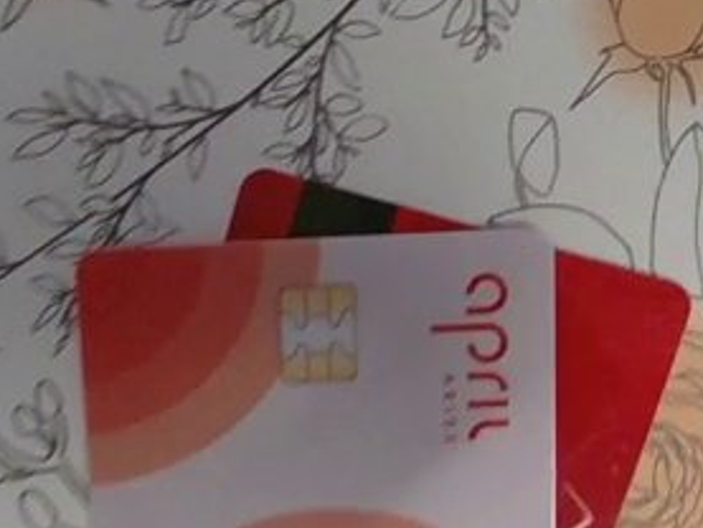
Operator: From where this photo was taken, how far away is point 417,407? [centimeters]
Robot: Roughly 12.9 centimeters from the viewpoint.
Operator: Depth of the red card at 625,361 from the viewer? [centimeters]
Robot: The red card at 625,361 sits about 13.1 centimeters away.
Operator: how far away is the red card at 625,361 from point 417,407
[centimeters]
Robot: About 2.5 centimeters, straight-line.
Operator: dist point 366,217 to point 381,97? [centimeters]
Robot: Straight line: 1.3 centimeters.
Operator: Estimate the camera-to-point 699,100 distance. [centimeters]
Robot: Approximately 12.6 centimeters.
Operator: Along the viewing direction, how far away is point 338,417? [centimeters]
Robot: 12.9 centimeters or so.
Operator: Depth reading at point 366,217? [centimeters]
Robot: The depth is 12.4 centimeters.
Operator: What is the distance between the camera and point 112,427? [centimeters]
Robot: Estimated at 12.6 centimeters.
